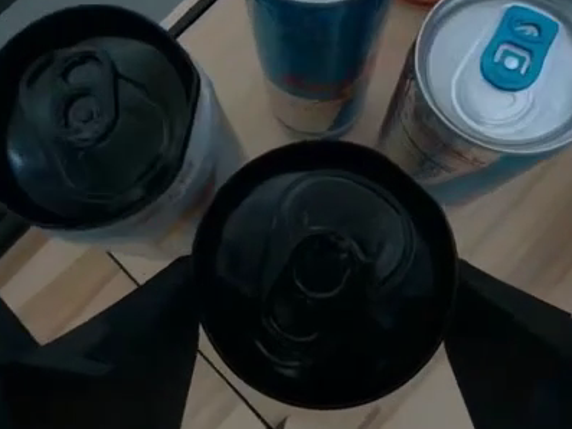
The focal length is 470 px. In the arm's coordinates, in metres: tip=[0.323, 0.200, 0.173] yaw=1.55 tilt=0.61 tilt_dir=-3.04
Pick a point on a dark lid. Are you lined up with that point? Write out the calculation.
Dark lid: at (327, 255)
Spot straight below the gripper: (330, 285)
Gap right in the image ≈ -0.001 m
Gap up in the image ≈ 0.004 m
Image right, in the arm's axes = (cos(yaw), sin(yaw)) = (cos(1.55), sin(1.55)) = (0.021, 1.000)
Image up, in the arm's axes = (-sin(yaw), cos(yaw)) = (-1.000, 0.021)
Move = gap right · image right + gap up · image up = -0.001 · (0.021, 1.000) + 0.004 · (-1.000, 0.021) = (-0.004, -0.001) m
Goal = tip + move = (0.323, 0.200) + (-0.004, -0.001) = (0.319, 0.199) m
Distance to move = √((-0.004)² + (-0.001)²) = 0.004 m
Lined up (within 0.02 m)? 0.004 < 0.02, so yes
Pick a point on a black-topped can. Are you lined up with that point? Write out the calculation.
Black-topped can: at (105, 151)
Spot straight below the gripper: (330, 285)
Gap right in the image ≈ -0.048 m
Gap up in the image ≈ 0.027 m
Image right, in the arm's axes = (cos(yaw), sin(yaw)) = (cos(1.55), sin(1.55)) = (0.021, 1.000)
Image up, in the arm's axes = (-sin(yaw), cos(yaw)) = (-1.000, 0.021)
Move = gap right · image right + gap up · image up = -0.048 · (0.021, 1.000) + 0.027 · (-1.000, 0.021) = (-0.028, -0.047) m
Goal = tip + move = (0.323, 0.200) + (-0.028, -0.047) = (0.295, 0.153) m
Distance to move = √((-0.028)² + (-0.047)²) = 0.055 m
Lined up (within 0.02 m)? 0.055 ≥ 0.02, so no
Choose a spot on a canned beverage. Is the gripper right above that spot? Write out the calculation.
Canned beverage: at (506, 82)
Spot straight below the gripper: (330, 285)
Gap right in the image ≈ 0.045 m
Gap up in the image ≈ 0.050 m
Image right, in the arm's axes = (cos(yaw), sin(yaw)) = (cos(1.55), sin(1.55)) = (0.021, 1.000)
Image up, in the arm's axes = (-sin(yaw), cos(yaw)) = (-1.000, 0.021)
Move = gap right · image right + gap up · image up = 0.045 · (0.021, 1.000) + 0.050 · (-1.000, 0.021) = (-0.049, 0.046) m
Goal = tip + move = (0.323, 0.200) + (-0.049, 0.046) = (0.274, 0.246) m
Distance to move = √((-0.049)² + 0.046²) = 0.067 m
Lined up (within 0.02 m)? 0.067 ≥ 0.02, so no
